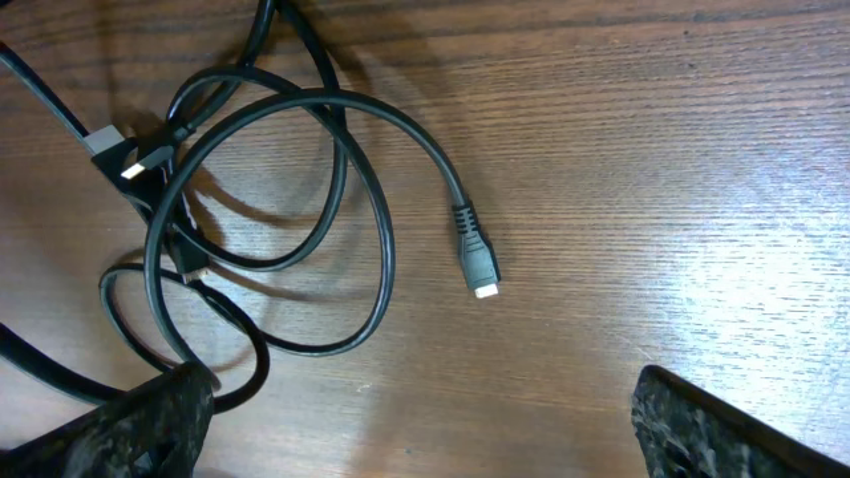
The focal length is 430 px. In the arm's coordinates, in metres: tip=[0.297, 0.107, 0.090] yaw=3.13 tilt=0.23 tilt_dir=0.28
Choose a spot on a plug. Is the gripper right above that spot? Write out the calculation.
Plug: pixel (474, 260)
Where the gripper would land: (474, 215)
Gap right in the image ≈ 0.001 m
Gap up in the image ≈ -0.019 m
Image right, in the arm's axes = (cos(yaw), sin(yaw)) = (cos(3.13), sin(3.13)) = (-1.000, 0.012)
Image up, in the arm's axes = (-sin(yaw), cos(yaw)) = (-0.012, -1.000)
Move = gap right * image right + gap up * image up = 0.001 * (-1.000, 0.012) + (-0.019) * (-0.012, -1.000) = (-0.001, 0.019) m
Goal = tip + move = (0.297, 0.107) + (-0.001, 0.019) = (0.296, 0.126) m
Length of the move = sqrt((-0.001)^2 + 0.019^2) = 0.019 m
Lined up (within 0.02 m)? 0.019 < 0.02, so yes
